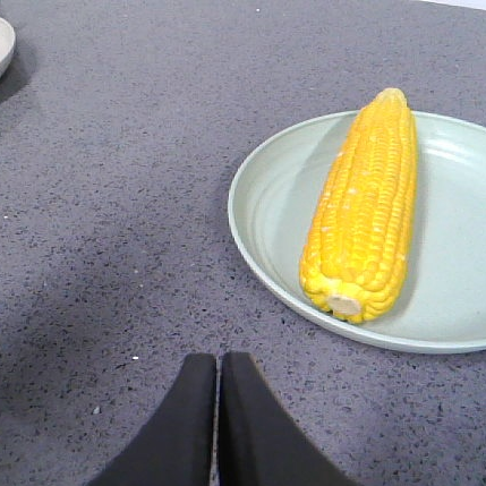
To fit around the cob at (354, 257), the fingers should spread 48 millimeters.
